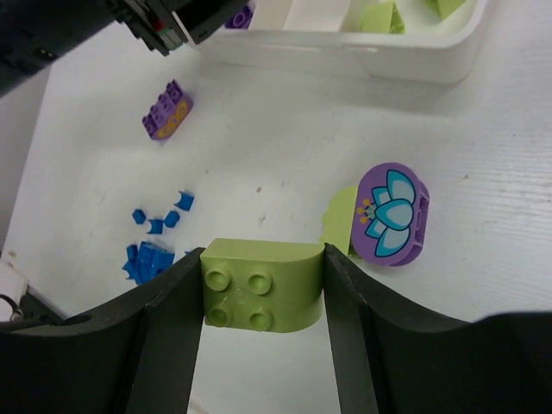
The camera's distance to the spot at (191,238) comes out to 338 mm.
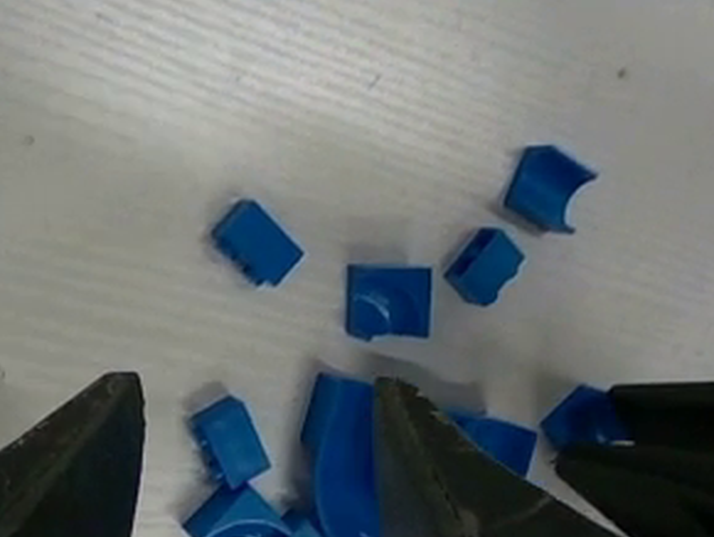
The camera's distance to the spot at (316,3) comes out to 199 mm.
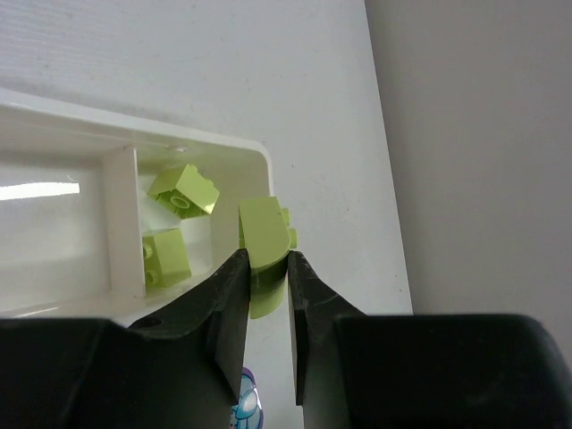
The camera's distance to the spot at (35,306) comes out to 178 mm.
